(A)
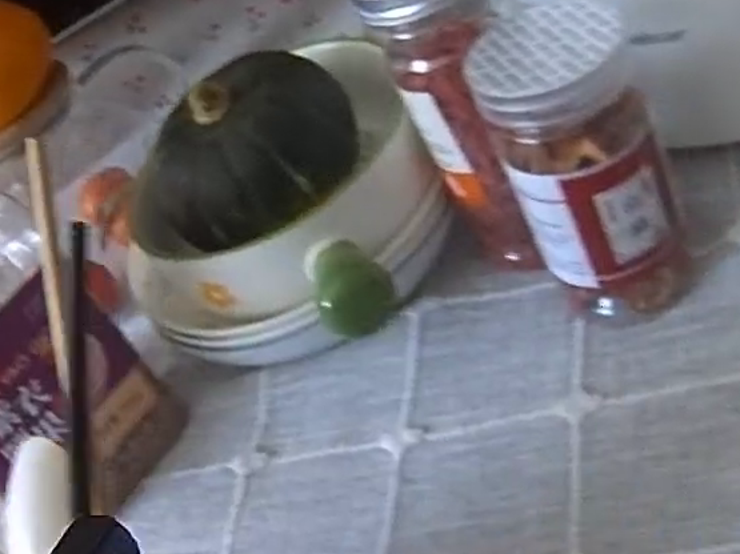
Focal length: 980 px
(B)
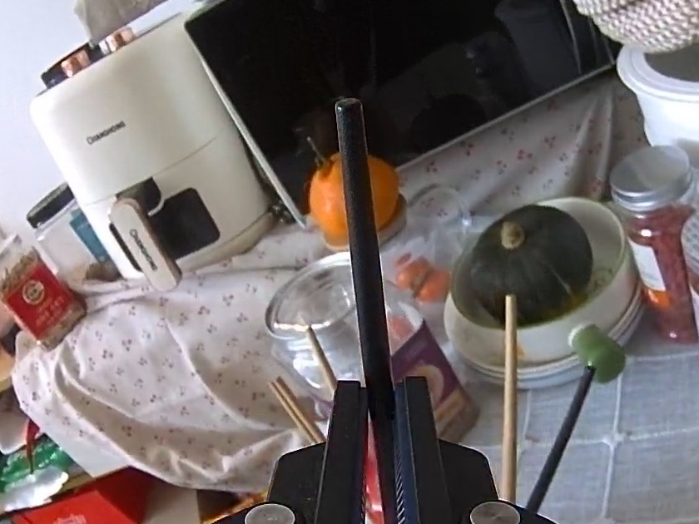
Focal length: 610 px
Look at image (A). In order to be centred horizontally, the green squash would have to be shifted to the right.
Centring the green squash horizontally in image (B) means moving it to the left.
